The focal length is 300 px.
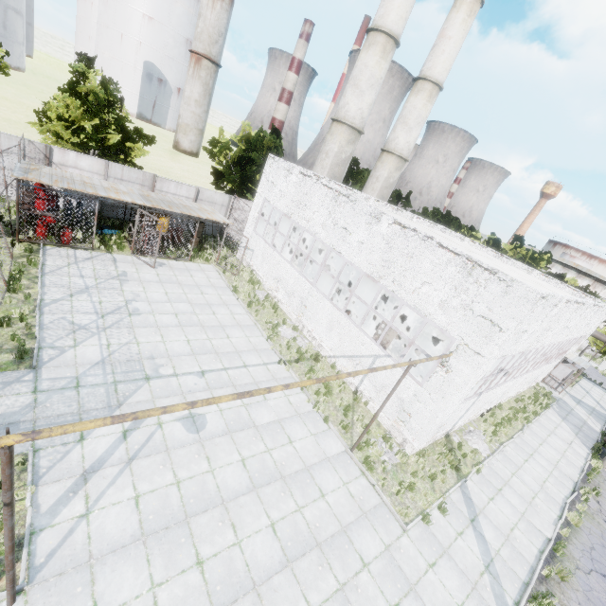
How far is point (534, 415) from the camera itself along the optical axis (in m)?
19.7

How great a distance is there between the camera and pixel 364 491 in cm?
1030

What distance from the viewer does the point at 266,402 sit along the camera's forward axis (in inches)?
471

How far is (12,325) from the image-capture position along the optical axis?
10.6m

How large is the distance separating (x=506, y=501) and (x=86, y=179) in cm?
2608

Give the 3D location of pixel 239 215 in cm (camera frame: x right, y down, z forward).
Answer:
(-559, -766, 2648)

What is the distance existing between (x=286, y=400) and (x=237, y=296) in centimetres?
793

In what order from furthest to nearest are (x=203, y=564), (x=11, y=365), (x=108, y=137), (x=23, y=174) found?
(x=108, y=137), (x=23, y=174), (x=11, y=365), (x=203, y=564)

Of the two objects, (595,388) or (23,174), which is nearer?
(23,174)

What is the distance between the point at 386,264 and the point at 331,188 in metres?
5.69

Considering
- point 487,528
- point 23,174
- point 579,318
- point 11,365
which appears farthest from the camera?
point 579,318

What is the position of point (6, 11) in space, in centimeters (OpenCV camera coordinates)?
(-6386, -6264, 6519)

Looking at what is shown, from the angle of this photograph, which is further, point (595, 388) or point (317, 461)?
point (595, 388)

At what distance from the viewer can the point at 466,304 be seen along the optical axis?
36.3ft

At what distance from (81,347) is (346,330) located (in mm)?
11091

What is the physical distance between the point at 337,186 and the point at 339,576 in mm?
24759

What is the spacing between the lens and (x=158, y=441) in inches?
356

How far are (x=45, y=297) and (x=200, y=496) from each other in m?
10.3

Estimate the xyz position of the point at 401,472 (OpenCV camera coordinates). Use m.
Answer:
(3.77, 6.53, 11.64)

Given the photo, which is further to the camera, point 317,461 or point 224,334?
point 224,334

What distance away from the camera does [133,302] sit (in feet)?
46.4

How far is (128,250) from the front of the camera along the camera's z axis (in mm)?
18344

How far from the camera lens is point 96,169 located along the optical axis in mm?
19391
